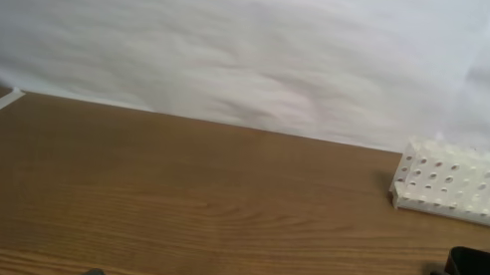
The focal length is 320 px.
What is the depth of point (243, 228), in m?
0.382
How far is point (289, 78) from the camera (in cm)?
57.7
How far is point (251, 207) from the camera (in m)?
0.420
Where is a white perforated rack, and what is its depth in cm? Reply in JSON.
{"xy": [480, 186], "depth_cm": 45.1}
